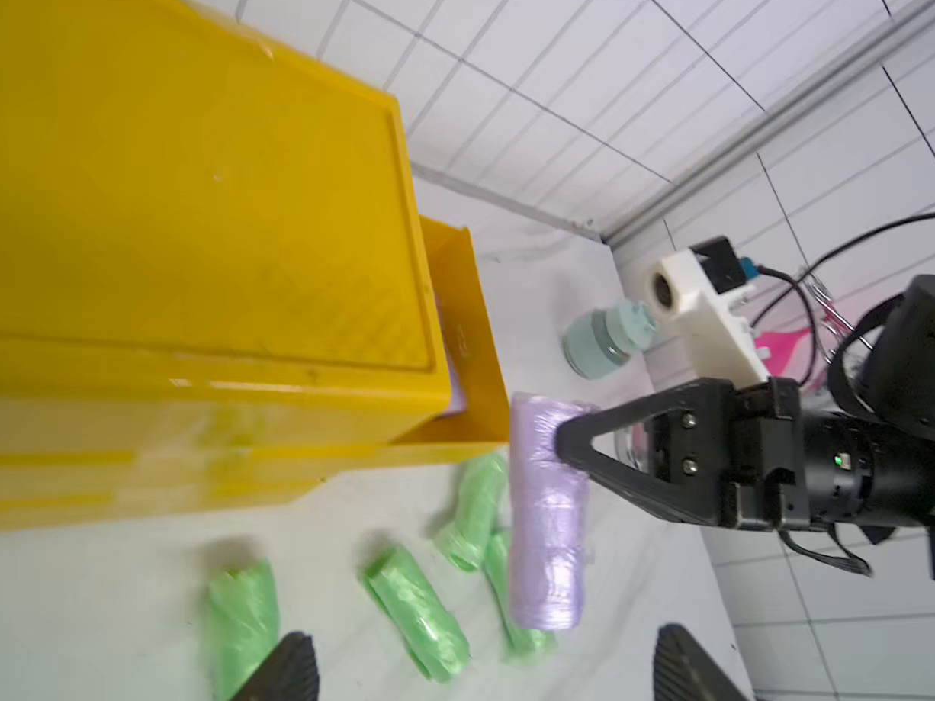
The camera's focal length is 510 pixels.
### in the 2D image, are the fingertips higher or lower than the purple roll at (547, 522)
In the 2D image, the fingertips appear lower than the purple roll at (547, 522).

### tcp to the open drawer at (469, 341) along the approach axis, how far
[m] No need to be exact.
0.32 m forward.

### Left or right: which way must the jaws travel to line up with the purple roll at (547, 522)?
Confirmed: right.

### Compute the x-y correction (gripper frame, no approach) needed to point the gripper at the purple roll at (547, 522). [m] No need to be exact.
It's 0.04 m right and 0.10 m down.

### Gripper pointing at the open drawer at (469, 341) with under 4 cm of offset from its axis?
No.

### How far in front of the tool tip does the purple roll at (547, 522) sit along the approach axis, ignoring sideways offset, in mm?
That'd be 131 mm.

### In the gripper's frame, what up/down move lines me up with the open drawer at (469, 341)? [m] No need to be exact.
Move the gripper 0.09 m down.

